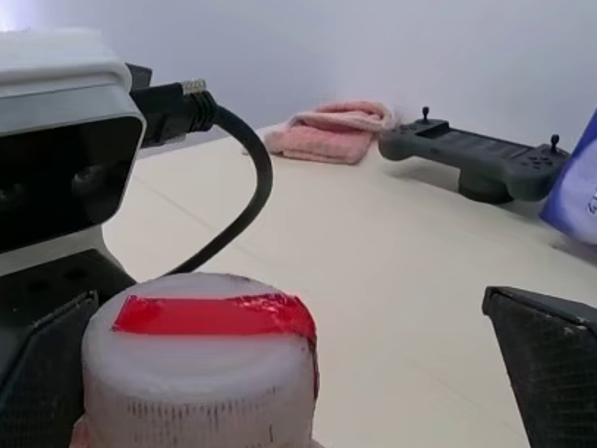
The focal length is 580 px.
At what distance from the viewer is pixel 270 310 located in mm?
100

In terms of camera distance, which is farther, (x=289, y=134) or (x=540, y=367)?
(x=289, y=134)

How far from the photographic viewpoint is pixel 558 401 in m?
0.08

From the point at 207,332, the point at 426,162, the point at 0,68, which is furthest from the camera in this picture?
the point at 426,162

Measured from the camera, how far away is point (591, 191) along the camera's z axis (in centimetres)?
55.4

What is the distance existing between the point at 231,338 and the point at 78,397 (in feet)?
0.09

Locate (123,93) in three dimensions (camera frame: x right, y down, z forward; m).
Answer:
(-0.041, -0.031, 0.134)

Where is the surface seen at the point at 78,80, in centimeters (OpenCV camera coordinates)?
(-5.1, -3.3, 13.0)

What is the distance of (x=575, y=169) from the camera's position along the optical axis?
22.45 inches

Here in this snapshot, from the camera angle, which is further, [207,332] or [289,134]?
[289,134]

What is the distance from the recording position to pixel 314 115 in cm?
88.9

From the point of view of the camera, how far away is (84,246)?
16.6 cm

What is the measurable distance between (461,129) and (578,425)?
0.72m

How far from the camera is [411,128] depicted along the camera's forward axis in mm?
756

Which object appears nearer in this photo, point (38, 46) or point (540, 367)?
point (540, 367)

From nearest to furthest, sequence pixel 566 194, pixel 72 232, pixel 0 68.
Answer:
pixel 0 68
pixel 72 232
pixel 566 194

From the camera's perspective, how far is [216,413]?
0.08 metres

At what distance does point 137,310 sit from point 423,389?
0.34 m

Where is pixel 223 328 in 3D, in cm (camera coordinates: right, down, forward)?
(-1.3, 1.8, 9.6)

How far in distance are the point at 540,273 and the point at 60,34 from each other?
20.18 inches

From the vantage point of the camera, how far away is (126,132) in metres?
0.13

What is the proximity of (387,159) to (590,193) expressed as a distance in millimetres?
260

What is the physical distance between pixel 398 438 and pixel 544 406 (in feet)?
0.98
